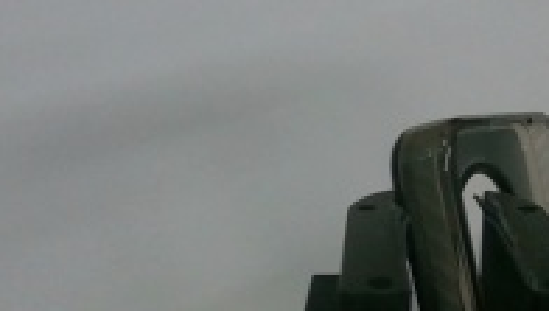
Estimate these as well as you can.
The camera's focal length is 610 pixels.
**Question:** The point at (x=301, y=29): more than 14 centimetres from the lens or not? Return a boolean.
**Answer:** true

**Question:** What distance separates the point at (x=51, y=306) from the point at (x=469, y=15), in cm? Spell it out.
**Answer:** twenty-one centimetres

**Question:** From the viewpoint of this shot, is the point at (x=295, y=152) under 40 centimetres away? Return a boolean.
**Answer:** true

